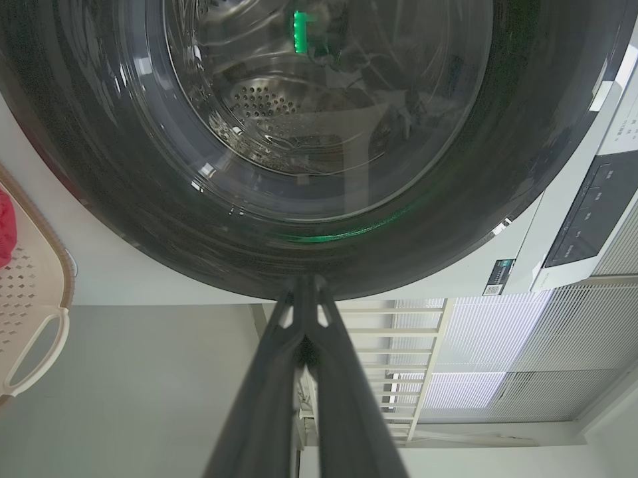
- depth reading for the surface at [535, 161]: 0.28 metres.
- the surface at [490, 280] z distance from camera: 0.43 metres.
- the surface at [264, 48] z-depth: 0.30 metres.
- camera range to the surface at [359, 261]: 0.35 metres.
